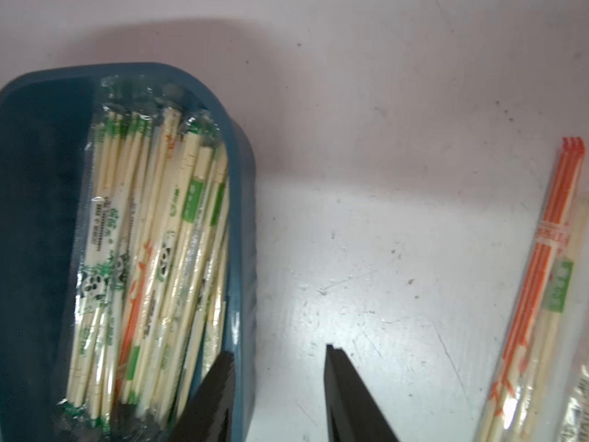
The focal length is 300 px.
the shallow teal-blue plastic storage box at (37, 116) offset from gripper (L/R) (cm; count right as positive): -15.7
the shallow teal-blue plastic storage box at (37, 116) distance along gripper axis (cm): 12.6
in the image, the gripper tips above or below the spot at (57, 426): above
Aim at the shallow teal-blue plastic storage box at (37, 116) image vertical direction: up
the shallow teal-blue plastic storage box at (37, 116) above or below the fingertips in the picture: above
